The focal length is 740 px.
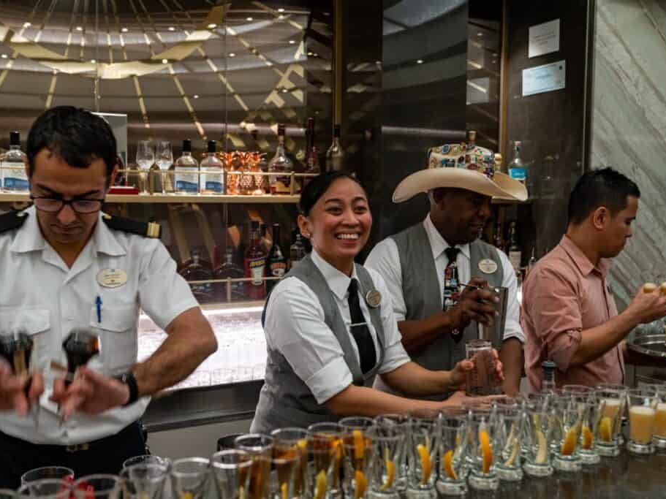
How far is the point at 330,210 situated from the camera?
7.63ft

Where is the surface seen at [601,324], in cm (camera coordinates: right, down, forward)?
(103, 29, 285)

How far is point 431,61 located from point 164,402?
2273mm

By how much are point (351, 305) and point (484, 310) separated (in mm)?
489

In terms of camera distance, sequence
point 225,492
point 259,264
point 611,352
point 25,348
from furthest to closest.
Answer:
1. point 259,264
2. point 611,352
3. point 25,348
4. point 225,492

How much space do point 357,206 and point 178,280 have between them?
0.62 metres

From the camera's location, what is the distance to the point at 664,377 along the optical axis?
12.1ft

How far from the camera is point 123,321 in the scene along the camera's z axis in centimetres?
209

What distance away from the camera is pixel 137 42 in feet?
12.5

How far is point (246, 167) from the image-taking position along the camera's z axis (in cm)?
399

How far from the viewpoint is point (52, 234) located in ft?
6.51

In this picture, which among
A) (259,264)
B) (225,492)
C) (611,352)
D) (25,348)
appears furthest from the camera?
(259,264)

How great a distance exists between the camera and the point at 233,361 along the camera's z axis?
3.69 metres

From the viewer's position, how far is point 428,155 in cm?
365

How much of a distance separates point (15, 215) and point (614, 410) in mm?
1708

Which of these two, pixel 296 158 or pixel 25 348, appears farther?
pixel 296 158

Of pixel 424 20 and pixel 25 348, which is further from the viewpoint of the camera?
pixel 424 20

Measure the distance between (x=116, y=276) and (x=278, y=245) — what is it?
2.01 meters

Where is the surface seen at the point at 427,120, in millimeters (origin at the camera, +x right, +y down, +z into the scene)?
(516, -708, 4041)

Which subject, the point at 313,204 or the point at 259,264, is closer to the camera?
the point at 313,204

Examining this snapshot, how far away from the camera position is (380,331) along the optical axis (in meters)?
2.45

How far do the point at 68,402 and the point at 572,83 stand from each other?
3761 mm

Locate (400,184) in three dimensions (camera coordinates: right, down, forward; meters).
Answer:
(0.29, -0.28, 3.15)
